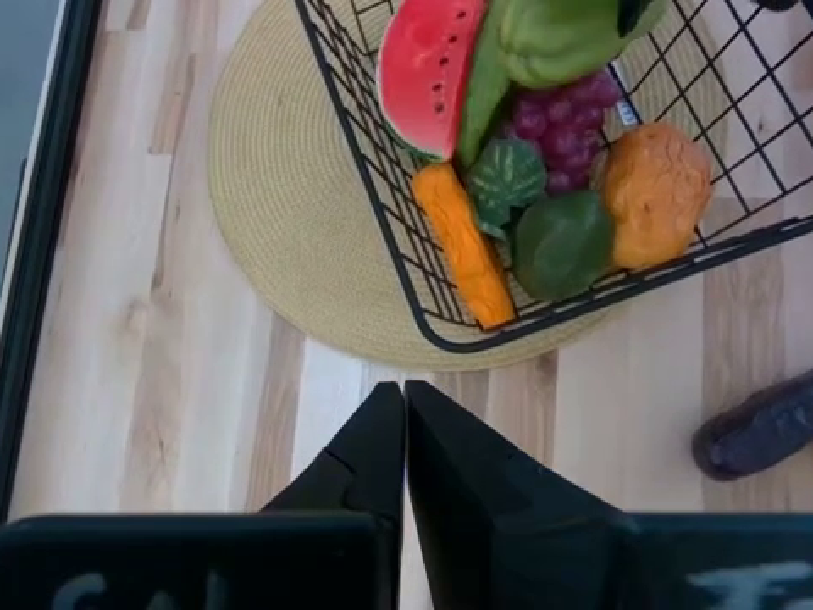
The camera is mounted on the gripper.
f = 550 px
* **distance between the watermelon slice located at (420, 77) and the avocado located at (559, 246) (centimetres):** 14.5
* **camera depth of the carrot (centimetres):** 35.8
* **width (the avocado) (centimetres):** 5.6
